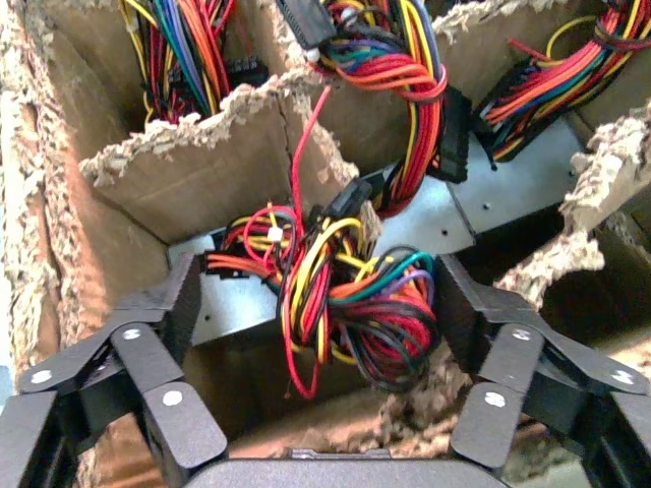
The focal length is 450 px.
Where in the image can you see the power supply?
(331, 294)

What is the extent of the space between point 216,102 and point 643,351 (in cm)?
20.4

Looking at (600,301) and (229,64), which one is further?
(600,301)

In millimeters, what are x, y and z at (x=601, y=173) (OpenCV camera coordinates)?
(95, -24, 162)

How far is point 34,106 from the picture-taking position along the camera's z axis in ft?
0.589

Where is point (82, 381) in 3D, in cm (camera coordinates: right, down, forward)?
(-5.4, 3.1, 9.3)

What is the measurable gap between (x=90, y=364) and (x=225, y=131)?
11.7cm

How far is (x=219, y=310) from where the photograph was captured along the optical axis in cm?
25.4

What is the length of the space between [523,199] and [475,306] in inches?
6.47

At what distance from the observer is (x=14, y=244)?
0.147 meters

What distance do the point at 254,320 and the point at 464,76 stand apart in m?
0.169

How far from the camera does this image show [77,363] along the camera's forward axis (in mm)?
95

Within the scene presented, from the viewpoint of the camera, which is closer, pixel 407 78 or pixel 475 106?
pixel 407 78

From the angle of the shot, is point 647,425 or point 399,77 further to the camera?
point 399,77

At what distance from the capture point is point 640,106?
230 mm

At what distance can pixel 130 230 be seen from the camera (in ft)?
0.730

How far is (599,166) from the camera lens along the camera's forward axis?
0.164 metres

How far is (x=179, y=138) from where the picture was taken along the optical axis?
0.180 metres
